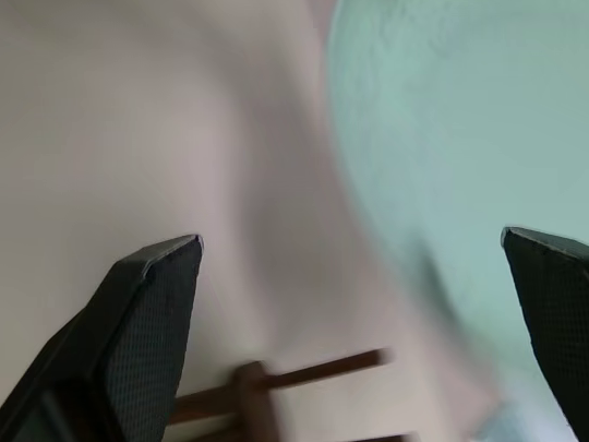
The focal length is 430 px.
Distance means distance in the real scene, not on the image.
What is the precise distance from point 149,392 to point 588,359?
0.240 feet

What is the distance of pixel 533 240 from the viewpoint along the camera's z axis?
0.09m

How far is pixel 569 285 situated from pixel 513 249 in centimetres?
2.1

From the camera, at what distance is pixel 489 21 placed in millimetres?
179

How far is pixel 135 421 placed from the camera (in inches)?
2.62

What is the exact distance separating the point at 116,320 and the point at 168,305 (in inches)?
0.67

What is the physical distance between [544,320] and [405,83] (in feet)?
0.38

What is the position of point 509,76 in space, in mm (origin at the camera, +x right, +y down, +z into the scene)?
(90, -60, 176)

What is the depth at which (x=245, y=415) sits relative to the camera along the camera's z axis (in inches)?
9.00

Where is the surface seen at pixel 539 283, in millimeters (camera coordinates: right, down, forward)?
(49, 13, 85)

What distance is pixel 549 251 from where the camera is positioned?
81 mm

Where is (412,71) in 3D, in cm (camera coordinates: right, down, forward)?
(4.8, -6.0, 17.2)

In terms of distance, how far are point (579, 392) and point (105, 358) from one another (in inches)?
3.02

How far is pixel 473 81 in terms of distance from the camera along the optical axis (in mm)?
174

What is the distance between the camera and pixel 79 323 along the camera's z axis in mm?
65

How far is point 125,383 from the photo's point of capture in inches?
2.51

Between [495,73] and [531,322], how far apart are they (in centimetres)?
12.6

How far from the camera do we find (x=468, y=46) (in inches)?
6.98
